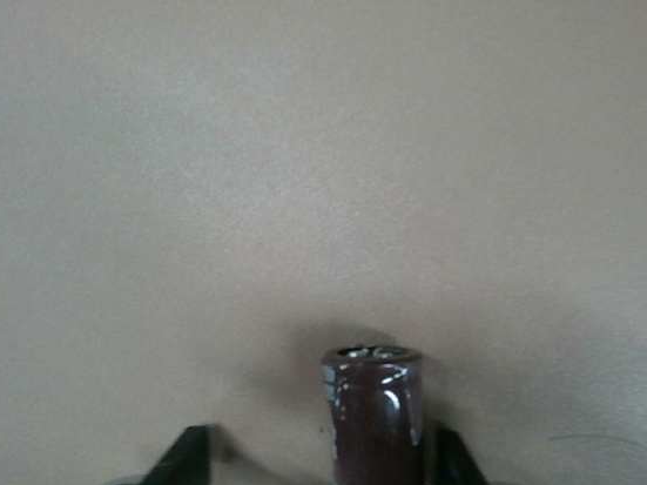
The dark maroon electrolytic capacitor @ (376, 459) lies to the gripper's right.
